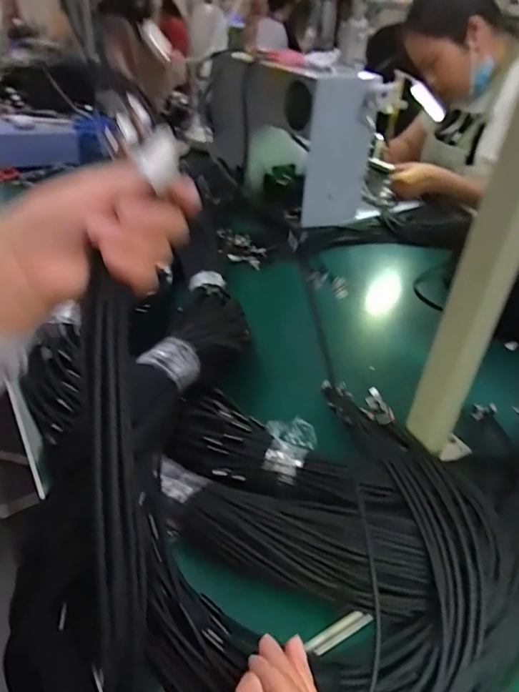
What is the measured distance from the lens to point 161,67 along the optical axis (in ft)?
3.642

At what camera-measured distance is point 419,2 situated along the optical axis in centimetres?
101.8

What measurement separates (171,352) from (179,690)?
258mm

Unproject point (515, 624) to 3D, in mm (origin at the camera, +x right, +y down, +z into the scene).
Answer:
(177, 192, 338)

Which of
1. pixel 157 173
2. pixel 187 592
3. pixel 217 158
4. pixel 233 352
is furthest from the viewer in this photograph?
pixel 217 158

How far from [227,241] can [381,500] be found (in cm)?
62.3

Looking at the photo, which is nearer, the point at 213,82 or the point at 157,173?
the point at 157,173

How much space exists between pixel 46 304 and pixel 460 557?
1.108 feet

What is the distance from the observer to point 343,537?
1.257 feet

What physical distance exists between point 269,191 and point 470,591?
2.891 feet

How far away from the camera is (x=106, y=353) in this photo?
261 millimetres

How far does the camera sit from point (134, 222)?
0.854 feet

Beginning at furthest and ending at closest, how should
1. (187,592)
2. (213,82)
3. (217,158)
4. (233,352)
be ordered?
(217,158) → (213,82) → (233,352) → (187,592)

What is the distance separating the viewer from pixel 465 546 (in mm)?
372

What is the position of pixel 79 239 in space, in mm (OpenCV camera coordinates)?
(-95, -56, 258)

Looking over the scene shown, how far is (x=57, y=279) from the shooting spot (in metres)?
0.266

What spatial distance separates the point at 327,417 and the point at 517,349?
330 mm

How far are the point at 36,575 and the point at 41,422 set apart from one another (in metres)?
0.143

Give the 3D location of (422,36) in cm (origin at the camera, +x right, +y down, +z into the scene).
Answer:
(35.0, -66.6, 105.2)

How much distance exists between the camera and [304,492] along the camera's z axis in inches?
16.91

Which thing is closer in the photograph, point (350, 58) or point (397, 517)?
point (397, 517)

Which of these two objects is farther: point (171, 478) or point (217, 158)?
point (217, 158)

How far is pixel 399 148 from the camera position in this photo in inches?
53.37
